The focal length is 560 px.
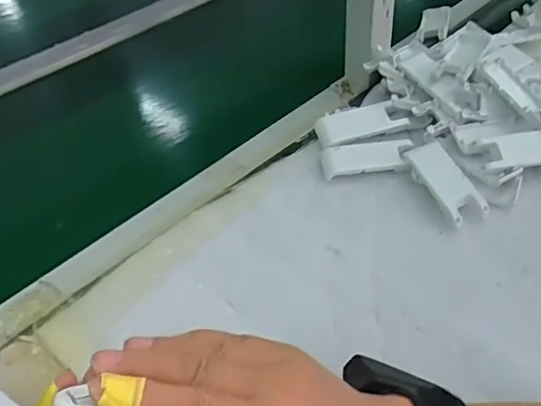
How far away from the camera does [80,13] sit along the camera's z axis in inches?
33.91

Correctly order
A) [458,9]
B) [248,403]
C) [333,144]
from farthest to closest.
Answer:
[458,9] > [333,144] > [248,403]

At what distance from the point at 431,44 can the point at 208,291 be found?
1.399 ft

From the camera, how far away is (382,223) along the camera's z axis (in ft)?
1.734

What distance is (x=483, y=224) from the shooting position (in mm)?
513

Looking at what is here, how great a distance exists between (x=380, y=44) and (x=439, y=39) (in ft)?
0.375

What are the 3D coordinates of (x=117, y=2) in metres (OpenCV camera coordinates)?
(-0.227, -0.298, 0.866)

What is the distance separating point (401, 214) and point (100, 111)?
0.572m

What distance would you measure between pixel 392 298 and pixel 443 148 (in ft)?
0.576

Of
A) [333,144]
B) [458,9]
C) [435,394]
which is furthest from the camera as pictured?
[458,9]

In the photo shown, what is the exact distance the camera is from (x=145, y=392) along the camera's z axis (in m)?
0.253

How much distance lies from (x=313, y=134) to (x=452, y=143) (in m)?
0.150

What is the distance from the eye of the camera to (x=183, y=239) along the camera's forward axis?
1.715ft

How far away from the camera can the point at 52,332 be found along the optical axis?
47.5 centimetres

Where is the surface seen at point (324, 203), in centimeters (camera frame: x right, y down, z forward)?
(5.3, 0.0, 54.5)

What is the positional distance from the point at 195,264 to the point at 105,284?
0.254ft

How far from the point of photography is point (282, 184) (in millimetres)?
568

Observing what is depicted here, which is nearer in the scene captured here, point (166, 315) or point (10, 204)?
point (166, 315)

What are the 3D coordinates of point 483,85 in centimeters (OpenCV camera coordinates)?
(22.8, -12.6, 58.7)

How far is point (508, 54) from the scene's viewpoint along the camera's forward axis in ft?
2.027

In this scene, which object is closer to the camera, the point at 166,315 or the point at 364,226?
the point at 166,315

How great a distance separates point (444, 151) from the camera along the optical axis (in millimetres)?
555

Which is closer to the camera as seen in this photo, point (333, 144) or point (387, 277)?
point (387, 277)
